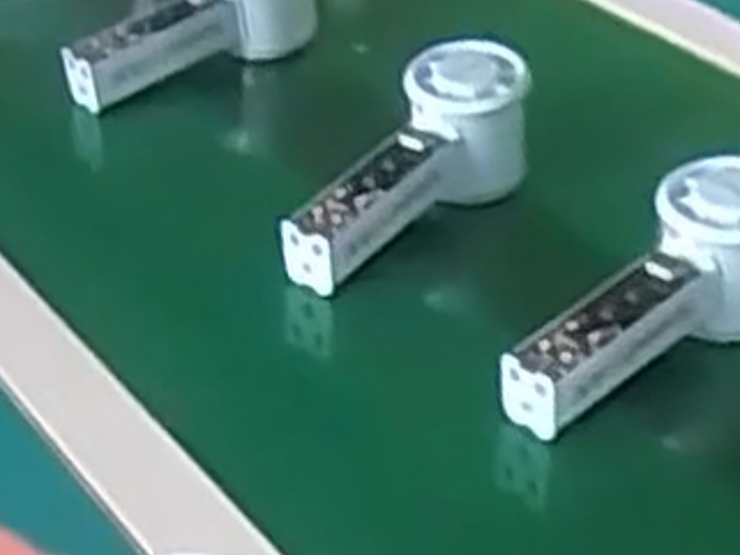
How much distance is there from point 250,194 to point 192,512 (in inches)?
14.83

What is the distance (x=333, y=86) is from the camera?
0.917 metres

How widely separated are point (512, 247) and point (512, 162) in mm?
169

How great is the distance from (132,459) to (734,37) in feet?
1.495

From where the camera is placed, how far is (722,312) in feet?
2.275

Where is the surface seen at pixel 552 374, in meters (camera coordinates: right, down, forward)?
(0.070, 0.037, 0.638)

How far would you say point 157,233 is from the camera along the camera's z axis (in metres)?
1.031

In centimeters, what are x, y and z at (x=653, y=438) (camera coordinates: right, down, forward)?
(12.2, 7.0, 72.1)

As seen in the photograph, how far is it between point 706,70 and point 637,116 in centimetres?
4.5

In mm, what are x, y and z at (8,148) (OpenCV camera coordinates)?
(-235, -84, 1056)

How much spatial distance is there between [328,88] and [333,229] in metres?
0.209

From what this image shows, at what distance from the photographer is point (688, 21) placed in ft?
3.125

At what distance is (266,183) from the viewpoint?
3.153 feet

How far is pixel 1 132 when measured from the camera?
3.461ft

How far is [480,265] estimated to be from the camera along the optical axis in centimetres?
96.9

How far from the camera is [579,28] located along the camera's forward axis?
1017 millimetres

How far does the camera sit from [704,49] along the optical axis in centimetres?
94.1
